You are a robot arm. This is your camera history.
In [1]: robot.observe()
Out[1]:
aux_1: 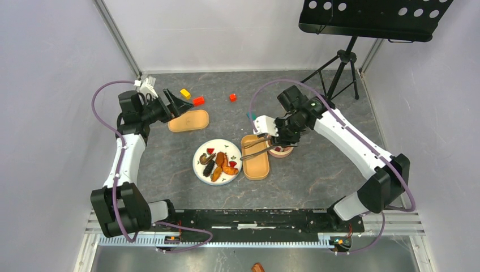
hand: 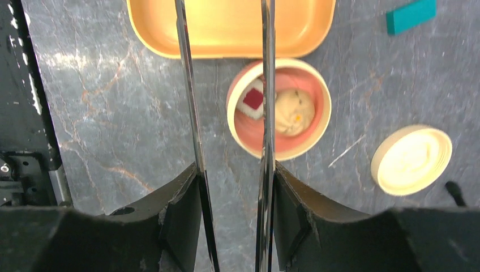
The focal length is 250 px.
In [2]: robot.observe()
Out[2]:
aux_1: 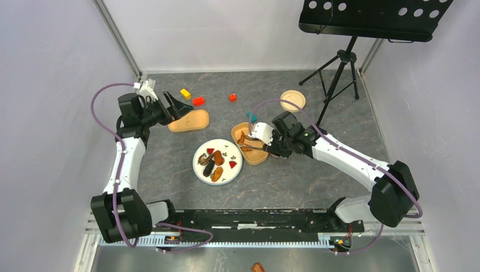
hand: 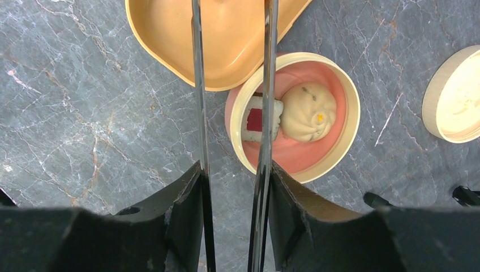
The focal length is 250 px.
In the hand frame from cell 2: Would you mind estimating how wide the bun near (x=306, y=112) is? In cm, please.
Roughly 4.9cm.

